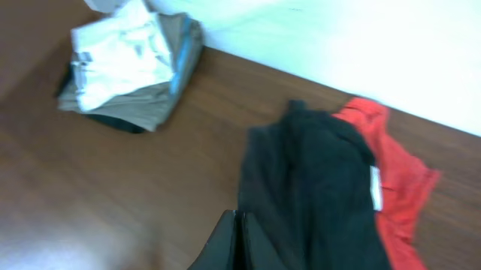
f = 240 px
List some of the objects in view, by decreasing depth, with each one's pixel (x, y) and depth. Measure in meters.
1. black cloth: [113, 122], 0.505 m
2. folded clothes stack: [140, 110], 0.490 m
3. red cloth: [406, 183], 0.359 m

